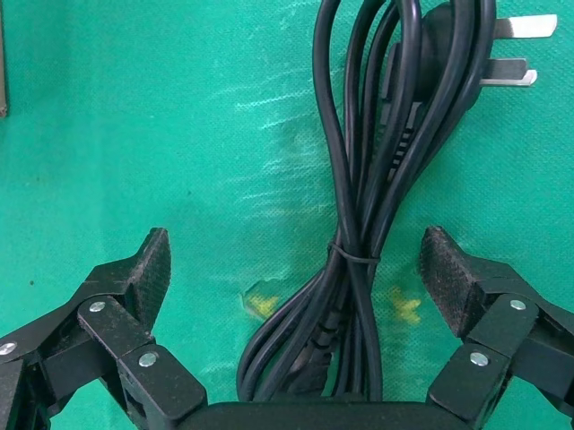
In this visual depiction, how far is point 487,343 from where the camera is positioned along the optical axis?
3.54 inches

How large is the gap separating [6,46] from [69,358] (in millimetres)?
188

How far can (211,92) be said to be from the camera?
17.1 centimetres

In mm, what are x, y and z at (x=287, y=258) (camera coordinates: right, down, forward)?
(0, 19, 169)

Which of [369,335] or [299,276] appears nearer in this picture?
[369,335]

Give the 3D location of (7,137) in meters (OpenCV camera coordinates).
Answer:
(-0.153, -0.043, 0.207)

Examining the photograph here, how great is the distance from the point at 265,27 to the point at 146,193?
3.65 inches

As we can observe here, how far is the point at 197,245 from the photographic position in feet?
0.59

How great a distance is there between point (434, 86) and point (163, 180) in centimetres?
12.2

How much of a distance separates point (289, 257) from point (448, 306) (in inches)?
2.59

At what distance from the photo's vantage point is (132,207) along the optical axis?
0.618ft

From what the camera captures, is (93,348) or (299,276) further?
(299,276)

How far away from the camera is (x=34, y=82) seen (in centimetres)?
19.7

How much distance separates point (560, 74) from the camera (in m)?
0.14

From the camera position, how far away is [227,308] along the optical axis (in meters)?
0.18

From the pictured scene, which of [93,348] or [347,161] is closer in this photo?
[93,348]

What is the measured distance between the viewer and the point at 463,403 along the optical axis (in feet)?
0.24
